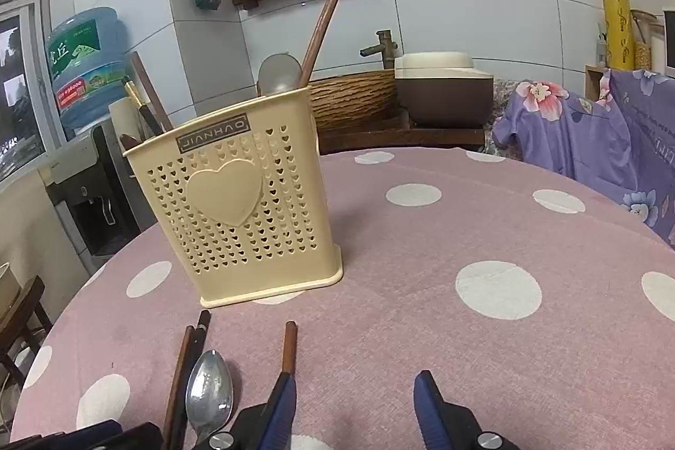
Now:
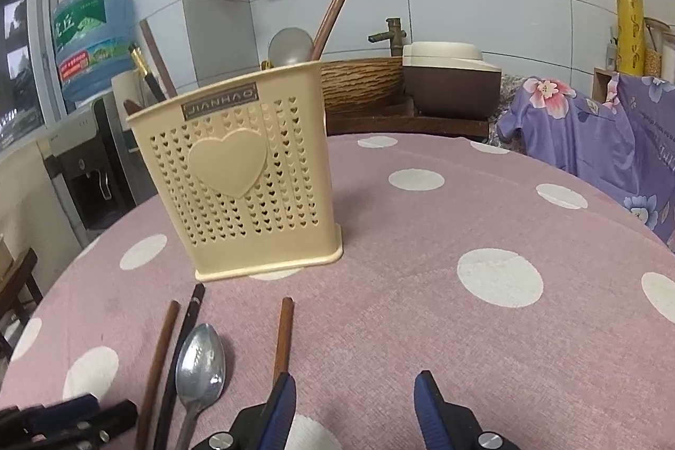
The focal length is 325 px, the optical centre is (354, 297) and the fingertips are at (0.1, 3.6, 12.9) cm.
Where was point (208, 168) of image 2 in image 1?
[206, 199]
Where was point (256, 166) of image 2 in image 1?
[252, 195]
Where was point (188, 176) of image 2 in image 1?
[187, 207]
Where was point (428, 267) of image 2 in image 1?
[427, 284]
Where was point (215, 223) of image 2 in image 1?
[217, 251]
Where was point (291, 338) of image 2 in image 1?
[295, 361]
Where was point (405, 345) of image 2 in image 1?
[406, 364]
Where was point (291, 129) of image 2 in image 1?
[284, 157]
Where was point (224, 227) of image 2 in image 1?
[226, 255]
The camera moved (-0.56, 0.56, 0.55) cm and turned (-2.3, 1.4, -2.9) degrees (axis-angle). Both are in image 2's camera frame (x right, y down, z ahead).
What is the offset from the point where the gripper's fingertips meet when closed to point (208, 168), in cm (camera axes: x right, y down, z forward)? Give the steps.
Match in image 1: (206, 199)
Lens distortion: too large to triangulate
Estimated depth ≈ 19.5 cm
Right of the camera ≈ -10.1 cm
Down from the camera ≈ -8.9 cm
From the fingertips = (right, down, depth) − fingertips = (-10.1, -8.9, 19.5) − (0.1, 3.6, 12.9) = (-10.2, -12.5, 6.6) cm
Is that point where the fingertips would close? no
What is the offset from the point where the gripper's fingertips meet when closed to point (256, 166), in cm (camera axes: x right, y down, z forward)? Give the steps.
Match in image 1: (252, 195)
Lens distortion: too large to triangulate
Estimated depth ≈ 19.9 cm
Right of the camera ≈ -6.6 cm
Down from the camera ≈ -8.8 cm
From the fingertips = (right, down, depth) − fingertips = (-6.6, -8.8, 19.9) − (0.1, 3.6, 12.9) = (-6.7, -12.4, 7.0) cm
Is that point where the fingertips would close? no
